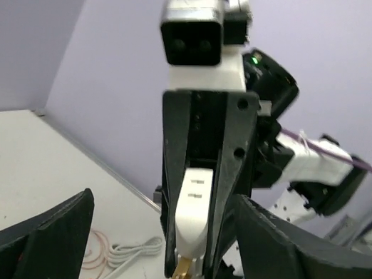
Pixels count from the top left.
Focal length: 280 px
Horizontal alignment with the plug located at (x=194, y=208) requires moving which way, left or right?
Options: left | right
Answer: right
